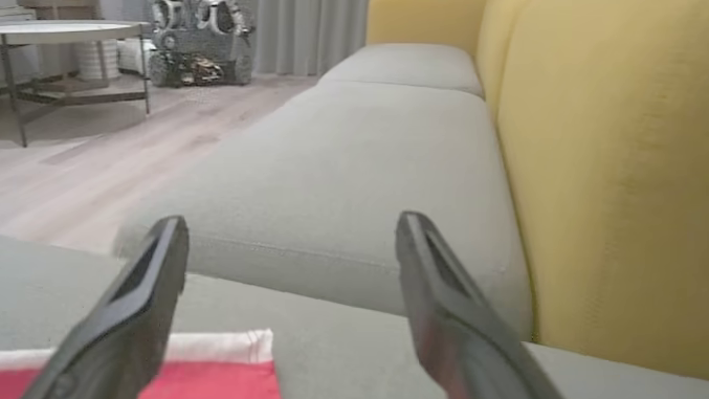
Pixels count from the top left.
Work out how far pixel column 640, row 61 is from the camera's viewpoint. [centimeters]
49.9 centimeters
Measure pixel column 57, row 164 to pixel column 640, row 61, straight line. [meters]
1.884 meters
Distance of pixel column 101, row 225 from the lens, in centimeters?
138.2 centimeters
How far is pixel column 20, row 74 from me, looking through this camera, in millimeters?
2557 millimeters
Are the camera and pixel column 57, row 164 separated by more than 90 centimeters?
yes
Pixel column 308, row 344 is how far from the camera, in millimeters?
407 millimeters
